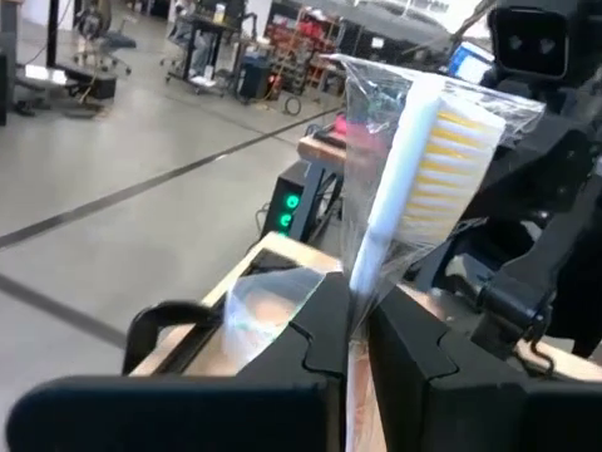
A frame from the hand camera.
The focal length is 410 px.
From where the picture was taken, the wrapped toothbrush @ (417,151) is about 3.1 inches away.
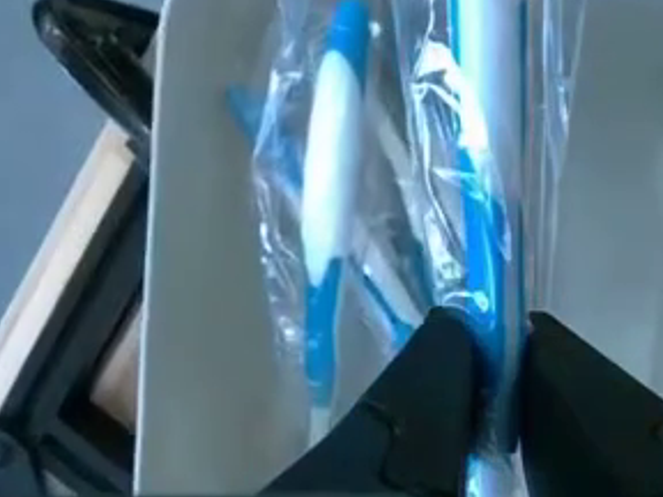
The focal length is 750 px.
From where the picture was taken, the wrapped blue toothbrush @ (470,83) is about 3.8 inches away.
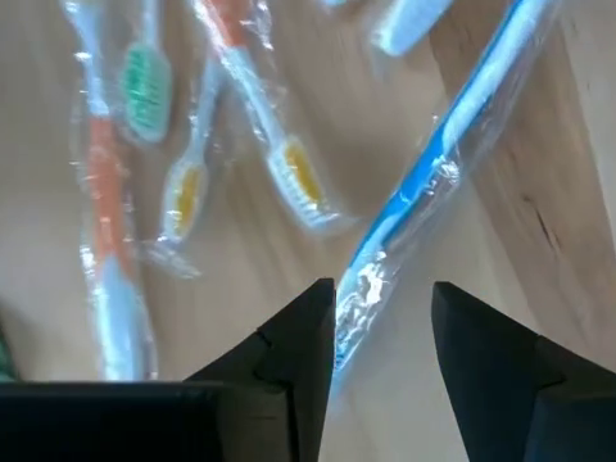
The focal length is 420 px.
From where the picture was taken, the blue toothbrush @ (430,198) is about 5.8 inches away.
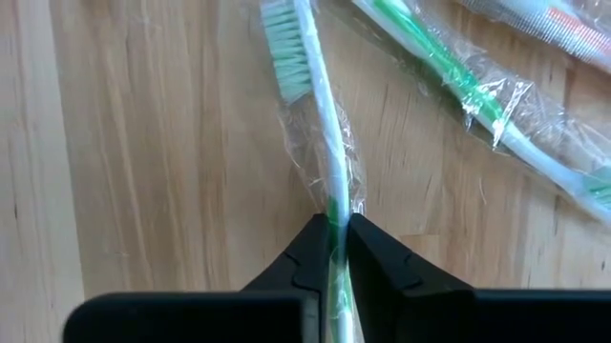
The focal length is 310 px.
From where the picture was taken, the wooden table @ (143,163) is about 4.2 inches away.
